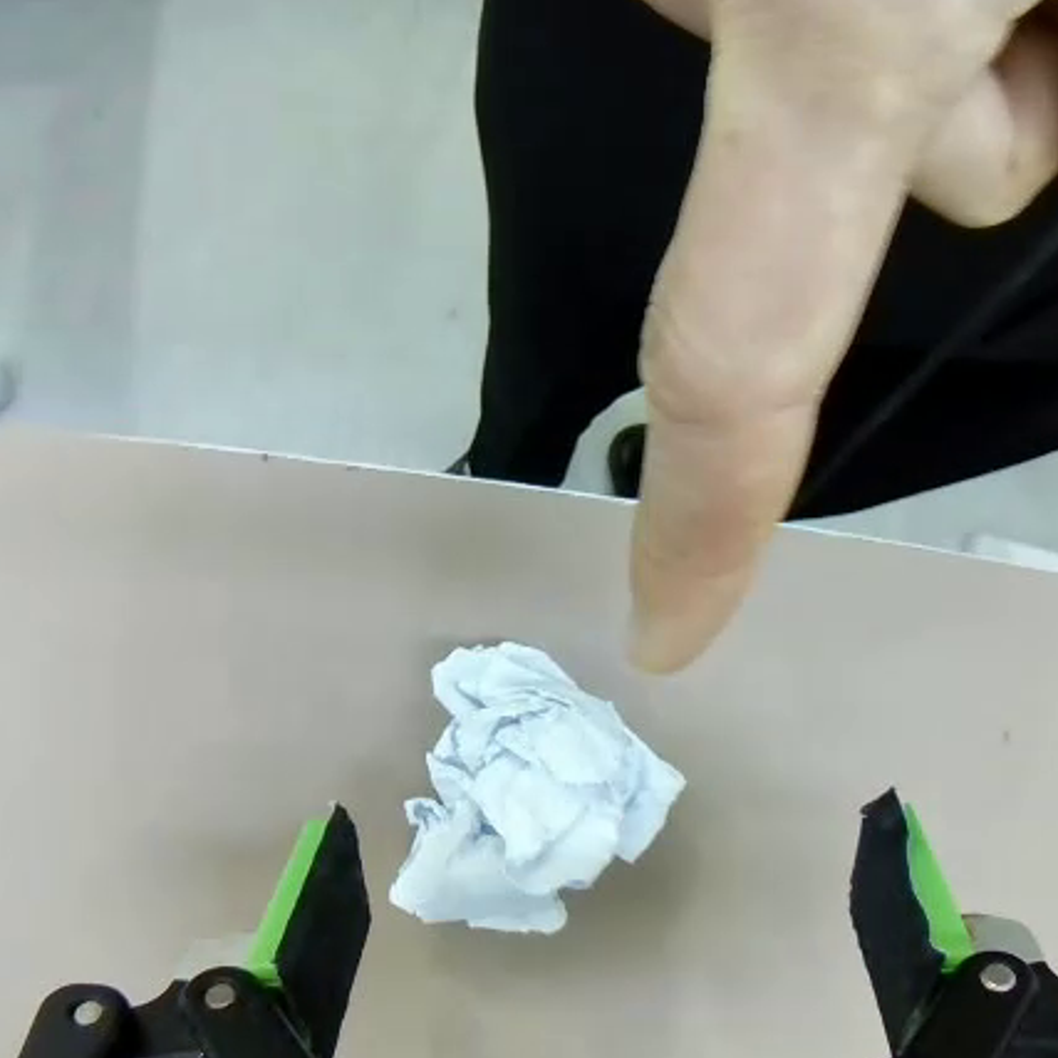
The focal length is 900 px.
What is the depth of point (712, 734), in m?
0.20
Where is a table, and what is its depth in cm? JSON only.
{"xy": [50, 633], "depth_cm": 17.6}
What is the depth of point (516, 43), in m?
0.26
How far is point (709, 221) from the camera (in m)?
0.09
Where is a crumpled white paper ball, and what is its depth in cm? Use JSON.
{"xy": [536, 786], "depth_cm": 15.7}
